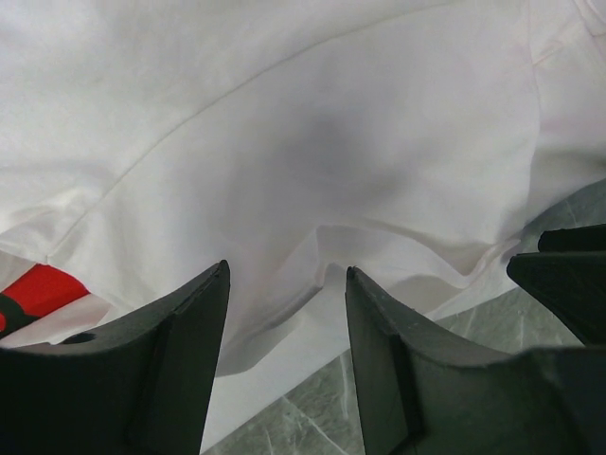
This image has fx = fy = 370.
**i need the depth for the spot at (x=157, y=127)
Use m.**
0.159 m

**Give the range difference of the spot at (x=488, y=262) relative to the spot at (x=414, y=36). Use m.**
0.029 m

**I'm trying to tell which is farther from the camera, the spot at (x=176, y=34) or the spot at (x=317, y=141).**
the spot at (x=317, y=141)

**Estimate how far from the lens the spot at (x=390, y=257) is. Use m.**
0.191 m

**What depth would a depth sensor at the camera report for the spot at (x=512, y=179)? Use m.**
0.201 m

